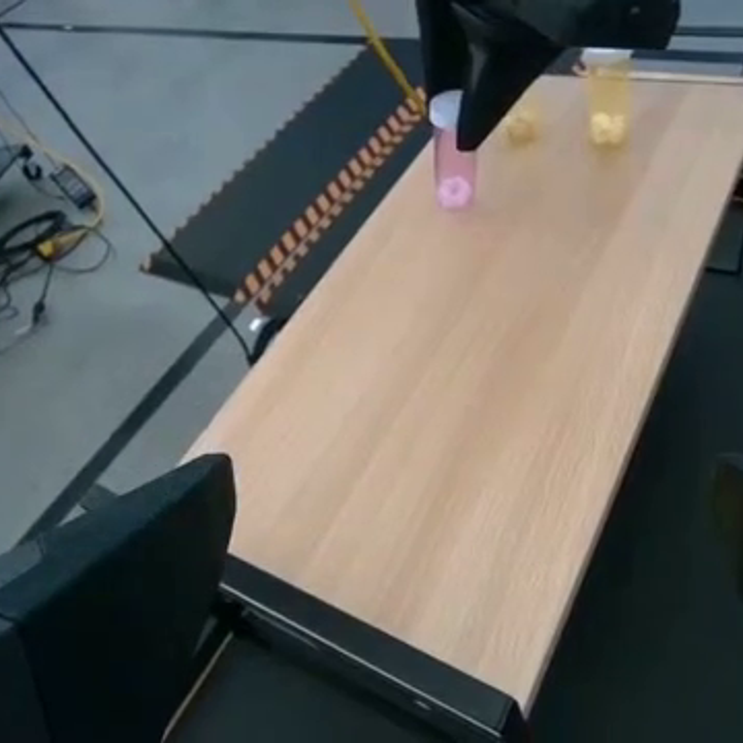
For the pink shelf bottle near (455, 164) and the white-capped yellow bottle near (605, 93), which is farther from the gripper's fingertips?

the white-capped yellow bottle

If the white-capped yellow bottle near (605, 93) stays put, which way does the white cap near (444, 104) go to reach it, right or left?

right

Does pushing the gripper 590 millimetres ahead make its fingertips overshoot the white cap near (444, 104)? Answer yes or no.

yes

